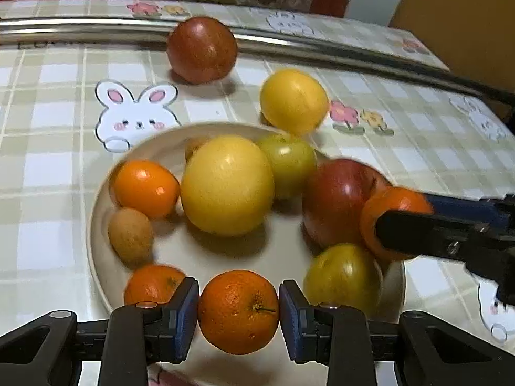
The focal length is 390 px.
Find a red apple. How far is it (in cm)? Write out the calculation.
Position in the image: (341, 185)
Edges: (319, 245), (359, 162)
Size in pixels = sqrt((359 - 319)^2 + (245 - 162)^2) = 92 px
Real size: about 5.6 cm
Distance from the camera = focal length * real size / size in pixels = 390 * 5.6 / 92 = 23.7 cm
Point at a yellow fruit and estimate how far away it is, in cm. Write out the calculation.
Position in the image: (227, 180)
Edges: (227, 135), (227, 236)
Size in pixels = 236 - 135 = 101 px
Real size: about 5.8 cm
Distance from the camera = focal length * real size / size in pixels = 390 * 5.8 / 101 = 22.4 cm
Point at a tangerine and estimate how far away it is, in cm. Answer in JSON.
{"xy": [239, 303], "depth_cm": 14.2}
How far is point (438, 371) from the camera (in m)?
0.063
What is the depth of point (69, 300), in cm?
19.6
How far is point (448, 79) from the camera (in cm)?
50.5
